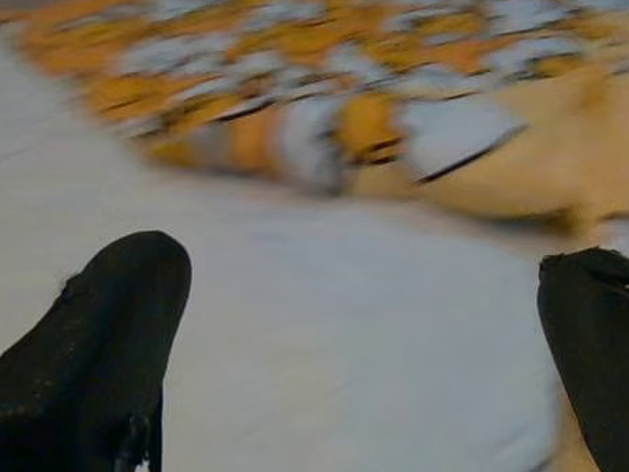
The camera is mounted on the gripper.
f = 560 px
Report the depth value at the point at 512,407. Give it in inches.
12.6

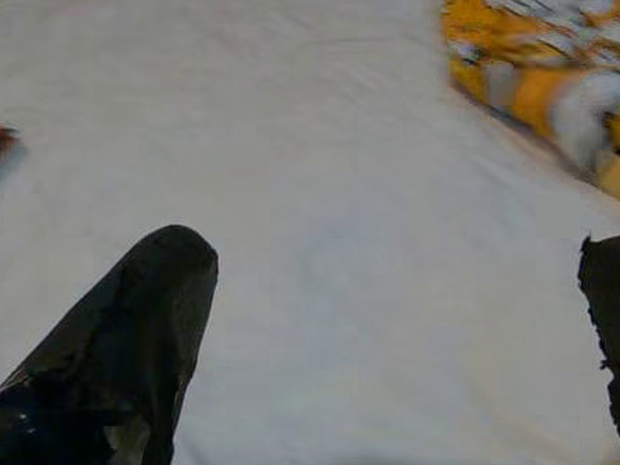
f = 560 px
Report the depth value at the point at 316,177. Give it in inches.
18.7

